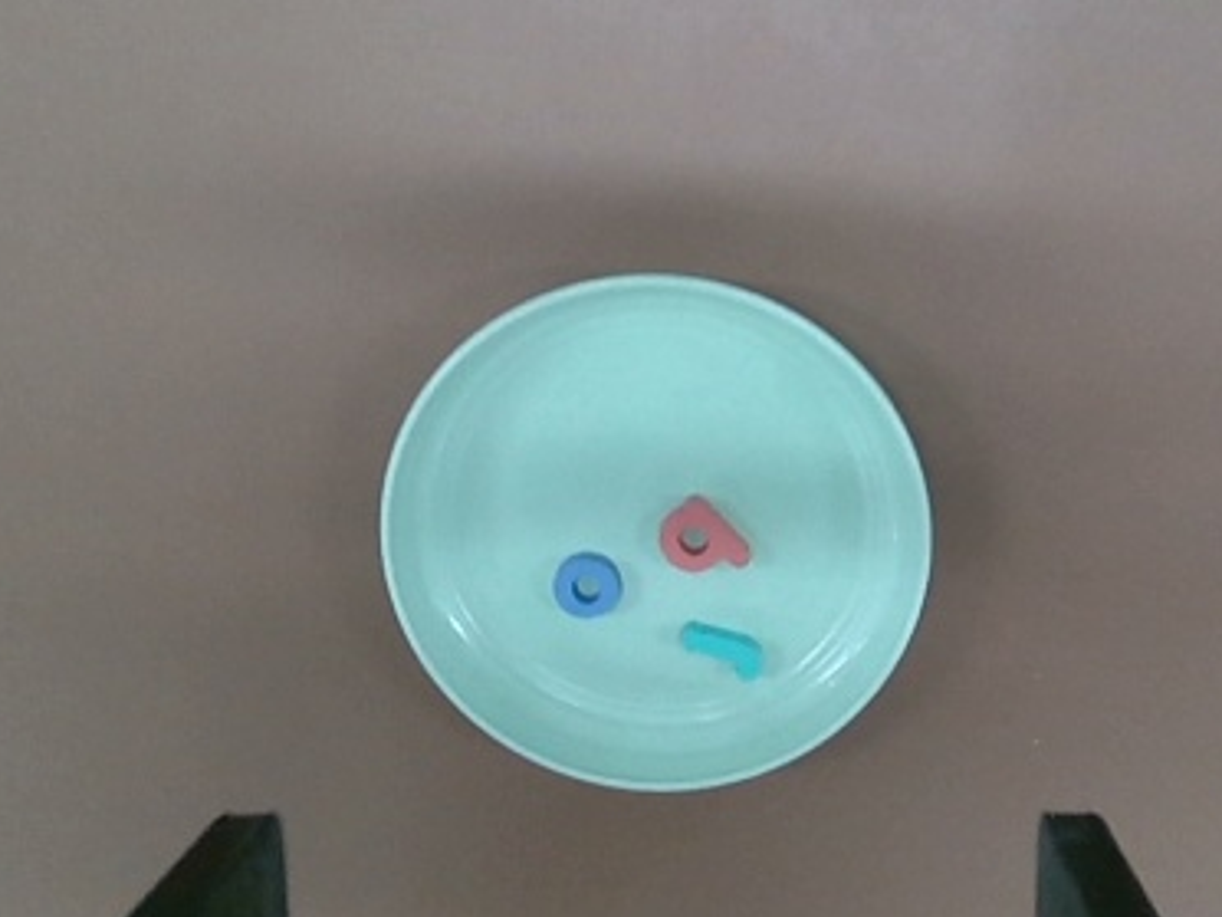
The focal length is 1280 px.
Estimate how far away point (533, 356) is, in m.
0.464
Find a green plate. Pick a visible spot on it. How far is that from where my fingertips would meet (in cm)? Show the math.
Where the fingertips would meet: at (666, 841), depth ≈ 16.4 cm
Green plate: at (609, 402), depth ≈ 47.2 cm
Ahead = object depth - fingertip depth = 47.2 - 16.4 = 30.8 cm
Right of the fingertips ≈ -4.0 cm
Down from the fingertips ≈ -4.6 cm
Distance = sqrt(ahead^2 + right^2 + down^2) = sqrt(30.8^2 + (-4.0)^2 + (-4.6)^2) = 31.4 cm
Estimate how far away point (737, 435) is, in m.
0.473
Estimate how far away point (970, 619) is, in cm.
49.4
